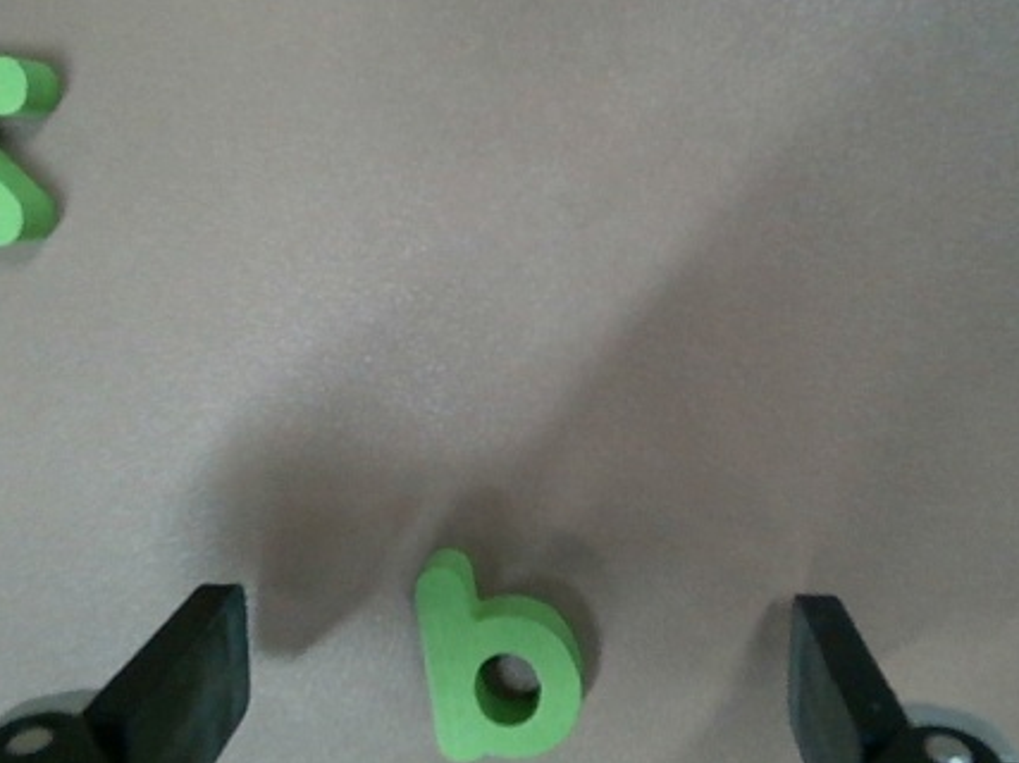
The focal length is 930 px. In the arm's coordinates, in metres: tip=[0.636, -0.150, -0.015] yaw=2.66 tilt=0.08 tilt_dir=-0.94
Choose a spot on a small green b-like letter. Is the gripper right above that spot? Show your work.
Small green b-like letter: pixel (466, 630)
Where the gripper would land: (519, 638)
Gap right in the picture ~ -0.005 m
Gap up in the picture ~ 0.010 m
Picture right, in the arm's axes = (cos(yaw), sin(yaw)) = (cos(2.66), sin(2.66)) = (-0.886, 0.463)
Picture up, in the arm's axes = (-sin(yaw), cos(yaw)) = (-0.463, -0.886)
Move = gap right * picture right + gap up * picture up = -0.005 * (-0.886, 0.463) + 0.010 * (-0.463, -0.886) = (0.000, -0.011) m
New position = tip + move = (0.636, -0.150) + (0.000, -0.011) = (0.636, -0.161) m
Length of the move = sqrt(0.000**2 + (-0.011)**2) = 0.011 m
Lined up (within 0.02 m)? 0.011 < 0.02, so yes
